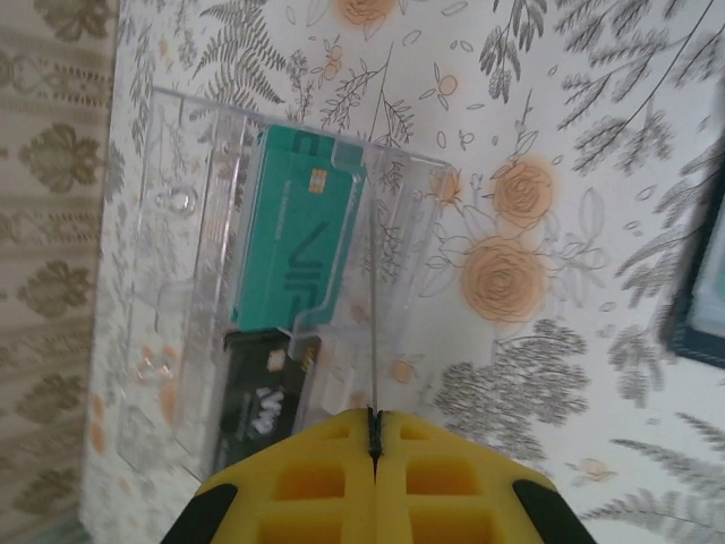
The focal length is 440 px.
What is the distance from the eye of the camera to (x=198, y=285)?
35.3 cm

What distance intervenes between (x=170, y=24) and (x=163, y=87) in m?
0.047

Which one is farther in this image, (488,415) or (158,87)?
(158,87)

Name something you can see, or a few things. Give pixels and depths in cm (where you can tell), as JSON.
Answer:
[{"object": "teal card", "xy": [299, 244], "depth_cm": 21.1}, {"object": "clear box", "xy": [272, 261]}, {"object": "black card", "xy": [261, 397], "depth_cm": 23.4}]

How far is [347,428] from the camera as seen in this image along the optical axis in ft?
0.269

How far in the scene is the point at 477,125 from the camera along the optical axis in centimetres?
20.8

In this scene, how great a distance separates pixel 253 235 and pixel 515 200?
0.392ft

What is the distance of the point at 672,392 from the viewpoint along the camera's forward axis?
0.567 ft

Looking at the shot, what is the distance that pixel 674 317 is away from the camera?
0.558 feet

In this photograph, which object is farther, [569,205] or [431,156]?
[431,156]

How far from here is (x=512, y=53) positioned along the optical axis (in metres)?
0.195

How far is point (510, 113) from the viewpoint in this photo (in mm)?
199

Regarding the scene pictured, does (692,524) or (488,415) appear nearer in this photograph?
(692,524)

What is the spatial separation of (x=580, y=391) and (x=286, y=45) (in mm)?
255

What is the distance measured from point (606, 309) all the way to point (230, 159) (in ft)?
0.841

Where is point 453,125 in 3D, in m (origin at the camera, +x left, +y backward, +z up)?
(-0.043, -0.215, 0.072)

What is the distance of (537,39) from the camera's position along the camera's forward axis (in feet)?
0.620

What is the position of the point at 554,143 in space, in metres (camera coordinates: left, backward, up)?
(-0.081, -0.189, 0.056)
